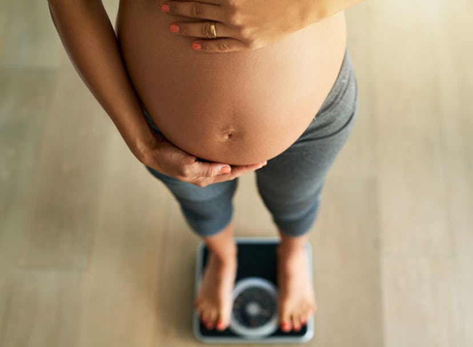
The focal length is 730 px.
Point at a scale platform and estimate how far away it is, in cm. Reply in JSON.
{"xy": [252, 297], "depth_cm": 171.0}
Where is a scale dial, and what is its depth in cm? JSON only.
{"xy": [254, 308], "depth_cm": 169.4}
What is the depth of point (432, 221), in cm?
179.6
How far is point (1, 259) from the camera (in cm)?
179.1
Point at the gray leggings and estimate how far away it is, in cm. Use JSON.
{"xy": [280, 172], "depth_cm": 127.9}
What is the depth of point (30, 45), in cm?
205.4
